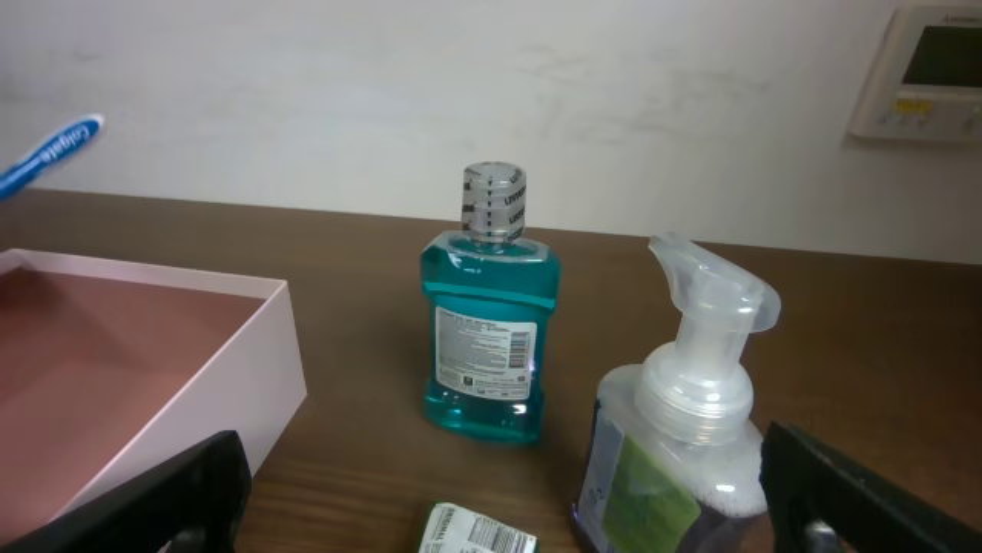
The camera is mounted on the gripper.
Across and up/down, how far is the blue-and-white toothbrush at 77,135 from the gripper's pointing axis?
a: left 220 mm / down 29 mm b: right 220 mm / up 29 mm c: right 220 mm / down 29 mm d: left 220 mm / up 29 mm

d

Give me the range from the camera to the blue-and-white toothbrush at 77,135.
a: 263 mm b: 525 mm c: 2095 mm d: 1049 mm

a

